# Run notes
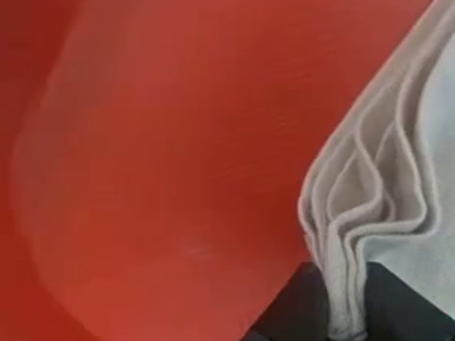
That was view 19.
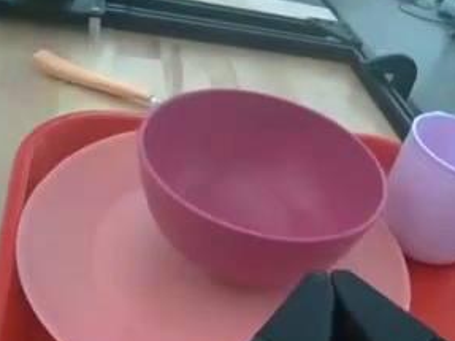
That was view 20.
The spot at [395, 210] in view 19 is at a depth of 0.111 m.
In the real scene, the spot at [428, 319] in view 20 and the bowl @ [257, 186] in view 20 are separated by 0.154 m, point to point.
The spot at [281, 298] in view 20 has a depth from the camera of 0.321 m.
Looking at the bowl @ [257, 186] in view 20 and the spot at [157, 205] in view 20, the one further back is the bowl @ [257, 186] in view 20.
